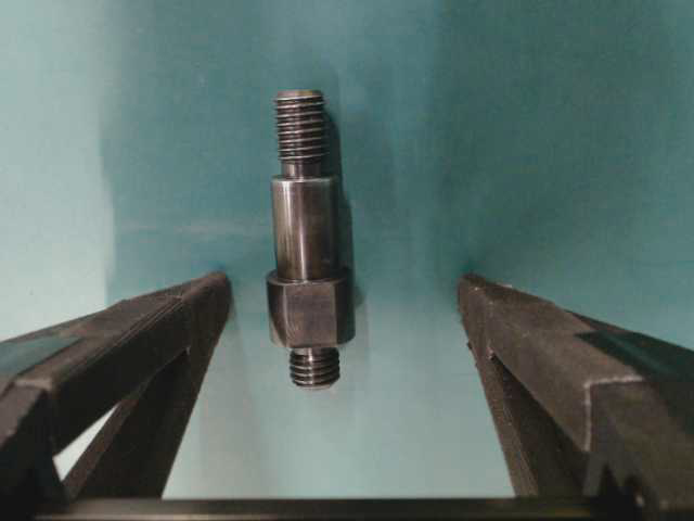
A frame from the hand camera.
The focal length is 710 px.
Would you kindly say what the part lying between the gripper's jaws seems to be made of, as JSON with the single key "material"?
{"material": "metal"}
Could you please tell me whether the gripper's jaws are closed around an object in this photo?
No, the jaws are open and not holding anything.
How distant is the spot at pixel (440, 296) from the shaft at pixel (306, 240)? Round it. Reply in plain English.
Roughly 4 cm.
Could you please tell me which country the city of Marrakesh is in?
Marrakesh is in Morocco.
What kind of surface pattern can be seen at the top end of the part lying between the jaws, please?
The top end has a screw thread, seen as closely spaced ridges.
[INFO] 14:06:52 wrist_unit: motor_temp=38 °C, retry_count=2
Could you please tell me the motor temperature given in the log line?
38 °C
